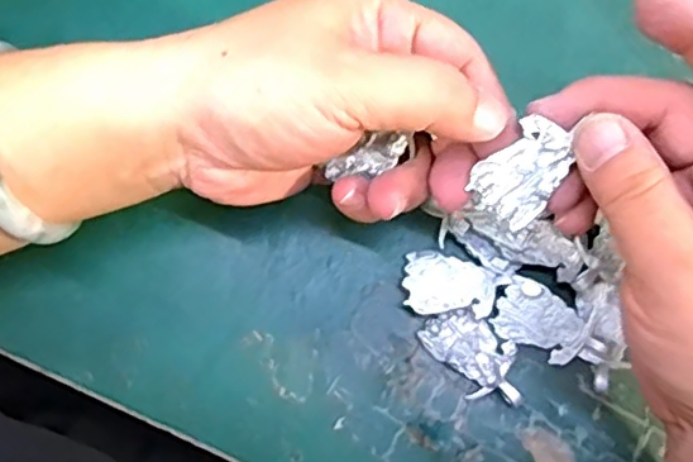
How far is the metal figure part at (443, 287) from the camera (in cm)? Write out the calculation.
Edge pixels: (401, 283), (496, 283)
Actual size ~ 3.5 cm
Size in the image = 496 - 401 = 95 px
Focal length ~ 720 px
Distance = focal length * actual size / size in the image = 720 * 3.5 / 95 = 26.5 cm
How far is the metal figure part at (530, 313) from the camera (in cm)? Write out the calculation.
Edge pixels: (496, 300), (578, 333)
Actual size ~ 3.2 cm
Size in the image = sqrt((578 - 496)**2 + (333 - 300)**2) = 88 px
Distance = focal length * actual size / size in the image = 720 * 3.2 / 88 = 26.2 cm
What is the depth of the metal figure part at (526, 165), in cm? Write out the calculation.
Edge pixels: (549, 120), (484, 224)
Actual size ~ 3.9 cm
Size in the image = sqrt((549 - 484)**2 + (224 - 120)**2) = 123 px
Distance = focal length * actual size / size in the image = 720 * 3.9 / 123 = 22.8 cm
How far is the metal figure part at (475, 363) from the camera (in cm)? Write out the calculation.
Edge pixels: (439, 315), (519, 403)
Actual size ~ 4.4 cm
Size in the image = sqrt((519 - 439)**2 + (403 - 315)**2) = 119 px
Distance = focal length * actual size / size in the image = 720 * 4.4 / 119 = 26.6 cm
